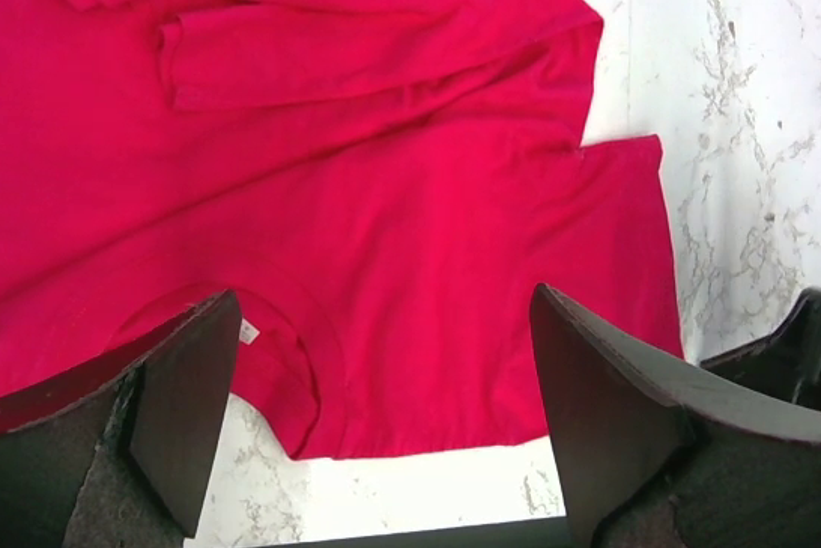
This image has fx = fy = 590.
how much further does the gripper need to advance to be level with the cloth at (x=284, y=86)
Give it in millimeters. 200 mm
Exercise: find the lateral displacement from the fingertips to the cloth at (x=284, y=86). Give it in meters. left: 0.058 m
